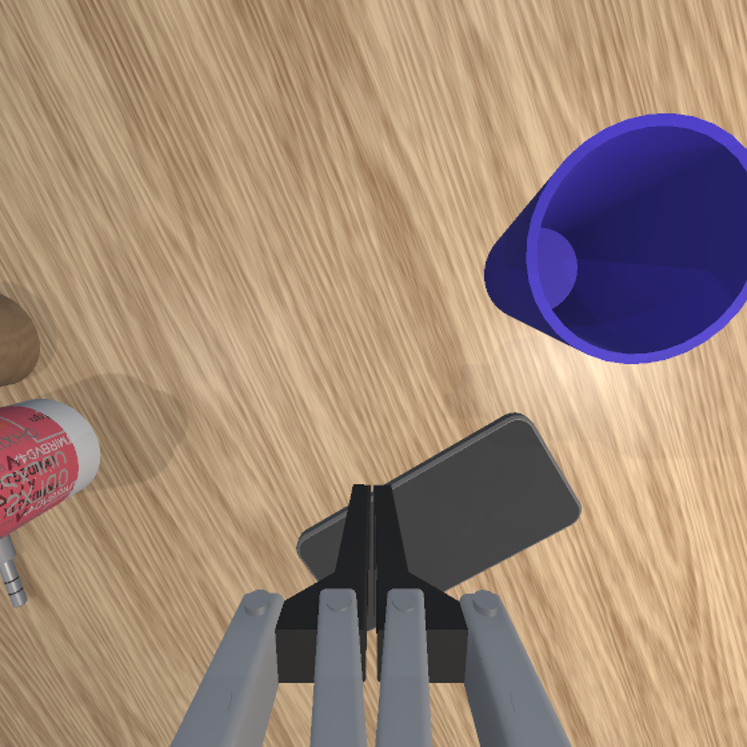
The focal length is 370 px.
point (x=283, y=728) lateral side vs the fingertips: left
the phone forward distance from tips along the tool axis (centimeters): 7.1
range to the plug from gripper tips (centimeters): 24.1
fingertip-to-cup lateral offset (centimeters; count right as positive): 10.1
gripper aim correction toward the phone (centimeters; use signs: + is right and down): (4.9, 4.8)
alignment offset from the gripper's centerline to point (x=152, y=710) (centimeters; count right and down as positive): (-14.1, 19.7)
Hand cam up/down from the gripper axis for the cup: up
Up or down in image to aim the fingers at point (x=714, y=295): up
